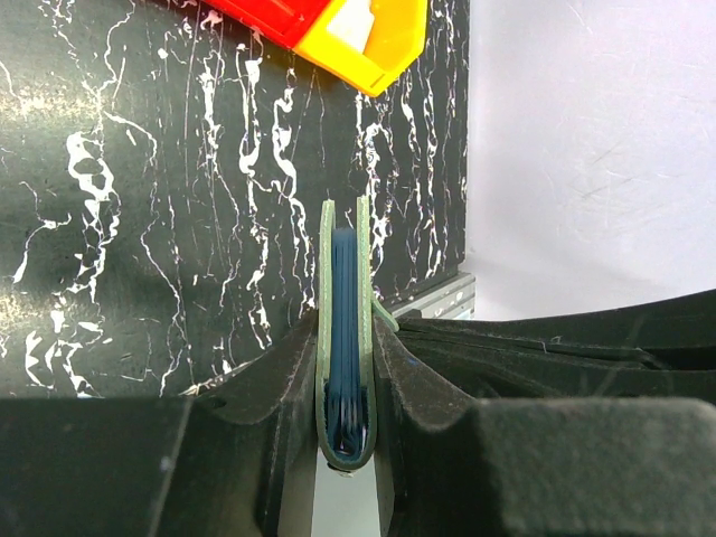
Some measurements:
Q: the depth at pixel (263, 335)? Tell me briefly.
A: Looks like 41 centimeters.
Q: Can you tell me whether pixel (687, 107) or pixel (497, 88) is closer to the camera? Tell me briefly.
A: Pixel (687, 107), I think.
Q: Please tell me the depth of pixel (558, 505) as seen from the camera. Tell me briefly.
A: Maybe 3 centimeters.
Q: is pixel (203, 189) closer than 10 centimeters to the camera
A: No.
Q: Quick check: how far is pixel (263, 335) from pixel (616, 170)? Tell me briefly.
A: That's roughly 52 centimeters.
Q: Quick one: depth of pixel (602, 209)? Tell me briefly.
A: Estimated at 62 centimeters.
